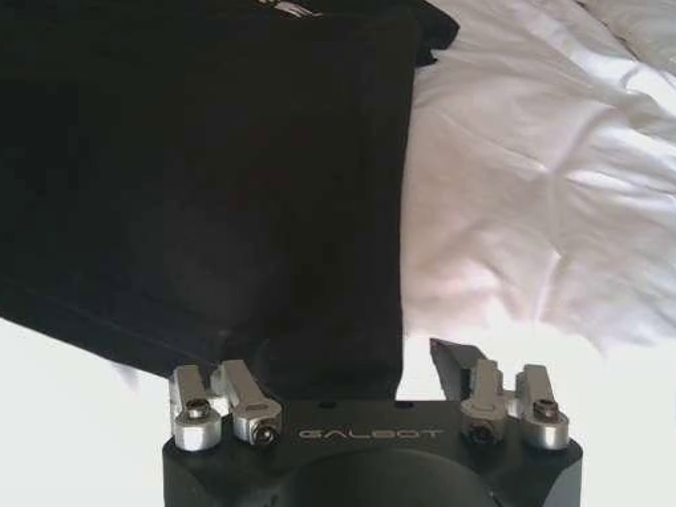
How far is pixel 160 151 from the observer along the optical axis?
0.993 feet

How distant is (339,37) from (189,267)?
30.6 centimetres

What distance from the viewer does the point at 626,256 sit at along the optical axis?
0.355 metres

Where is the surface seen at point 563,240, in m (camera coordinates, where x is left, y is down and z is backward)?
(-0.150, -0.009, -0.347)

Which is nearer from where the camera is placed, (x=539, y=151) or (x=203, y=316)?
(x=203, y=316)

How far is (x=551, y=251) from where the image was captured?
0.334m

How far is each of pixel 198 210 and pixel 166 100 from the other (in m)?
0.103

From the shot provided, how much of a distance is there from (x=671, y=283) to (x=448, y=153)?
6.83 inches

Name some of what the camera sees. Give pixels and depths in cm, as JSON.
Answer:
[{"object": "shirt", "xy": [149, 153], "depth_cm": 29.9}]

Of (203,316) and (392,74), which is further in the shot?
(392,74)

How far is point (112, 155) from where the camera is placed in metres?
0.291

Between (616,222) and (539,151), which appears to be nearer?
(616,222)

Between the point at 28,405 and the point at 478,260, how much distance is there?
0.788ft

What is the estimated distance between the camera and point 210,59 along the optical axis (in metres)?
0.394

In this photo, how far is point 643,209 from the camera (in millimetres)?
413

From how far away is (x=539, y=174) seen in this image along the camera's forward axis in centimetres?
41.7

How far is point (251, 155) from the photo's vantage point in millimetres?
323

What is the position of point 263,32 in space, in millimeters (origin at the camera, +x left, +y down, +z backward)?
(66, -196, -451)
